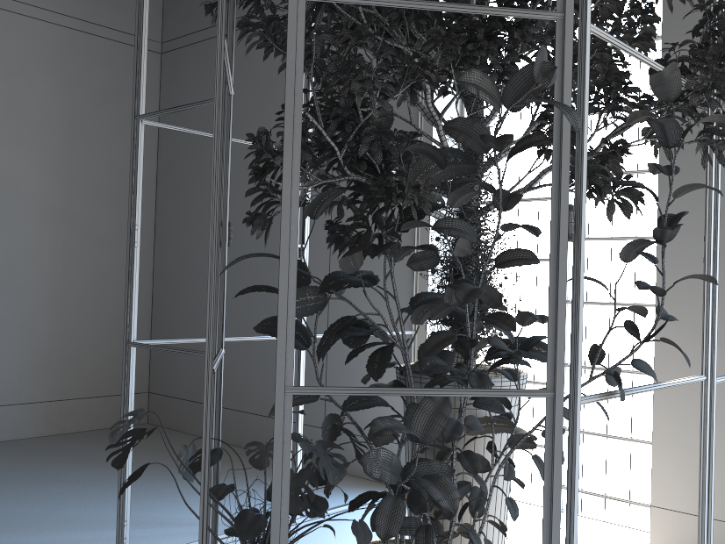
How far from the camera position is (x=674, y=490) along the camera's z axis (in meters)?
4.13

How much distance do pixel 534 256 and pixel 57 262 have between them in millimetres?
5907

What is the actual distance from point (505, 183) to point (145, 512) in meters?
3.27

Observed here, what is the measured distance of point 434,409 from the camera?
7.36 ft

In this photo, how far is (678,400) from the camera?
13.6 feet

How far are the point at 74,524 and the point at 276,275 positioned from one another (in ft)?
8.82

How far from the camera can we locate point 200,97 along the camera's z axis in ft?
24.5

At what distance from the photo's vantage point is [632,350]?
98.7 inches

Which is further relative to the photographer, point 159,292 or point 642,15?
point 159,292

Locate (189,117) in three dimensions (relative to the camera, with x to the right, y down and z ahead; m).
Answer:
(-1.69, -1.51, 7.60)

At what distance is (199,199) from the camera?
7.43 metres

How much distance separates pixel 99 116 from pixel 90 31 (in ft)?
2.62

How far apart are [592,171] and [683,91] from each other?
0.45 m

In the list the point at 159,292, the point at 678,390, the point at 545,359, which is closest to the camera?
the point at 545,359

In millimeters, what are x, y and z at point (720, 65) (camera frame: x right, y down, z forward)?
(1342, -776, 2907)

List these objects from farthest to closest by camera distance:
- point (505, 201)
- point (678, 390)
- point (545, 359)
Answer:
point (678, 390)
point (545, 359)
point (505, 201)

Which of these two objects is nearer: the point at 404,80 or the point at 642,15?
the point at 404,80

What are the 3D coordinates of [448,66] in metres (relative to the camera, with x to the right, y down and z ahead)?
(0.34, -0.82, 3.09)

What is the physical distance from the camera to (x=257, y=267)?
22.4 ft

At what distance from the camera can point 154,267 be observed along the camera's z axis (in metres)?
7.92

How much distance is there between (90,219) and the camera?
742cm

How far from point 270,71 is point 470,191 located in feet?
15.2

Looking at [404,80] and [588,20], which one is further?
[404,80]
